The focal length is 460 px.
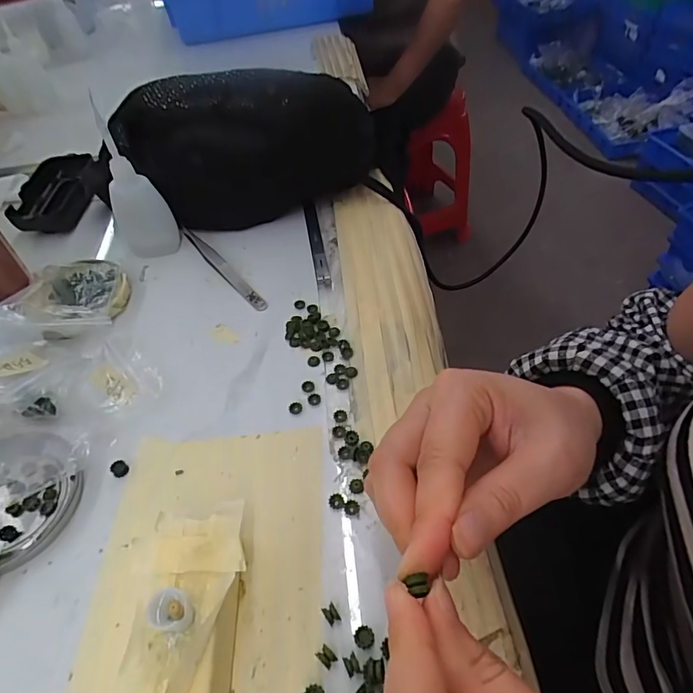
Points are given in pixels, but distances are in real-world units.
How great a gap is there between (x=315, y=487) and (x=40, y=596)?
0.142 m

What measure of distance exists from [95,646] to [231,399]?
0.454 ft

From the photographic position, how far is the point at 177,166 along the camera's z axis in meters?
0.384

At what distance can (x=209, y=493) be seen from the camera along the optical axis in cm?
25.6

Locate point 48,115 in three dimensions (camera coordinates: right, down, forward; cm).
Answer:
(-40.1, -31.1, 62.4)

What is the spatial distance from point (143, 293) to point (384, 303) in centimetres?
19.4

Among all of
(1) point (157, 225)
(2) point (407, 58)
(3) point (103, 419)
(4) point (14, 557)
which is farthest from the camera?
(2) point (407, 58)

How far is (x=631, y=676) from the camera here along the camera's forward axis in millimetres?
274

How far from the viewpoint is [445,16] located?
3.024 ft

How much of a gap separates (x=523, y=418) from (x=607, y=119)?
239.7cm

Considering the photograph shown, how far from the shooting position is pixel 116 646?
0.686 ft

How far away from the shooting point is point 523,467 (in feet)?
0.589

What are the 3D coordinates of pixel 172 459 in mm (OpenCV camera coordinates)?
(-101, 66, 270)

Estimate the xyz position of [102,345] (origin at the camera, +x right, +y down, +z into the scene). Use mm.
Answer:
(-174, -1, 331)

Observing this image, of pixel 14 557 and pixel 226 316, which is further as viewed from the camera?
pixel 226 316

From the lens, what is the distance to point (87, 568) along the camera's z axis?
0.766 feet

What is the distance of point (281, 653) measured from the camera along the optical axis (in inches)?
8.06

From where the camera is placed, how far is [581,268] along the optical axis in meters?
1.652

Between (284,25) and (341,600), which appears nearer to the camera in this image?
(341,600)

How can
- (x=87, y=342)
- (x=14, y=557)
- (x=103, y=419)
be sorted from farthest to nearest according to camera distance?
1. (x=87, y=342)
2. (x=103, y=419)
3. (x=14, y=557)

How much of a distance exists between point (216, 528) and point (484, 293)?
1.573 metres

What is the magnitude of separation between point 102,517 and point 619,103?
2608 mm

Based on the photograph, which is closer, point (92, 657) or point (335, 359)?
point (92, 657)
